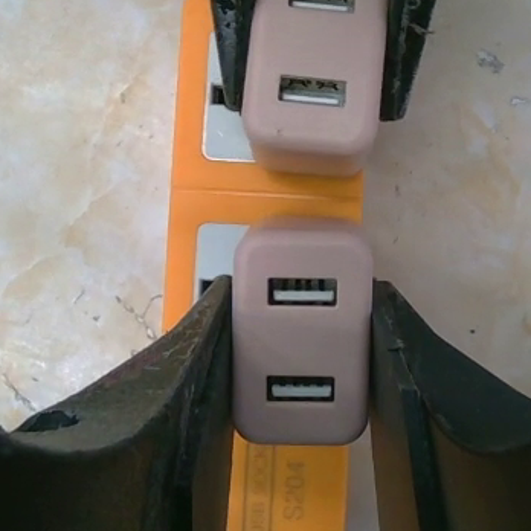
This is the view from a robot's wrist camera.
Query: Sweeping a ruler's edge bottom-to-top across the picture, which object does it meet first, the plug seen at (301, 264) or the orange power strip?
Result: The orange power strip
Query: If you index the photo as a matrix with rows counted from the top, does the plug sit in an earlier row than the orange power strip?
Result: Yes
